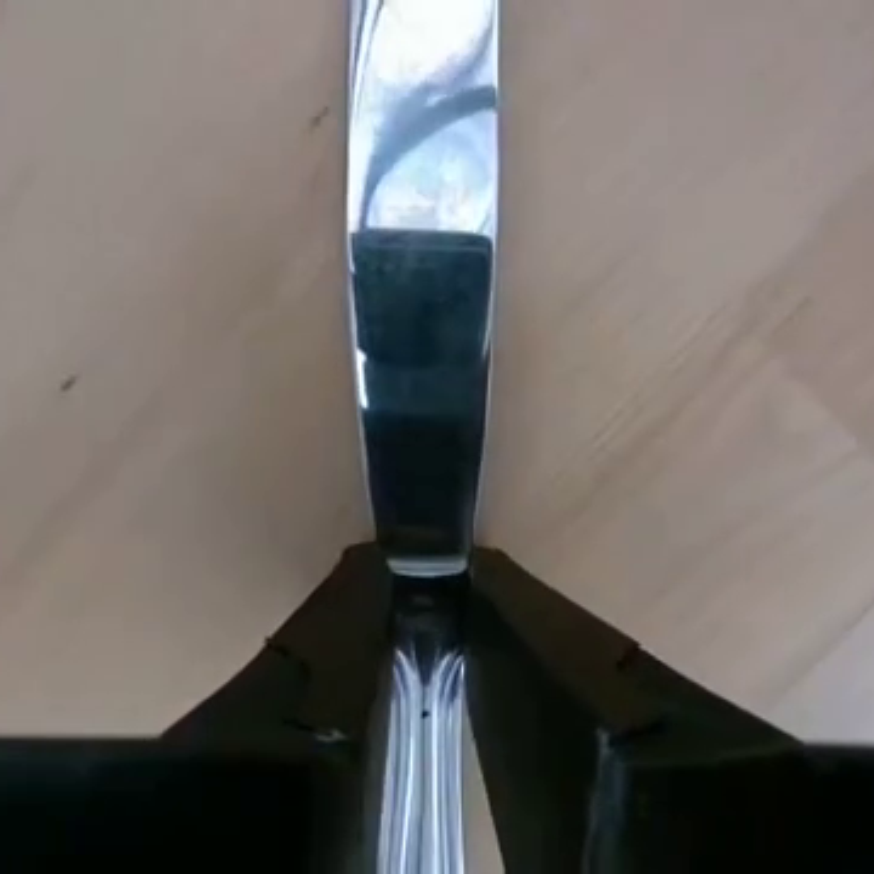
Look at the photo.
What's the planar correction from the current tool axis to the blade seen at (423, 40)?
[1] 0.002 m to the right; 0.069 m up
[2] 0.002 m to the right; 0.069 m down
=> 1
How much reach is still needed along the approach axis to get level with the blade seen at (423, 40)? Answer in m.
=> 0.008 m
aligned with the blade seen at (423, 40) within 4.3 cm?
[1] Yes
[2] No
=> 2
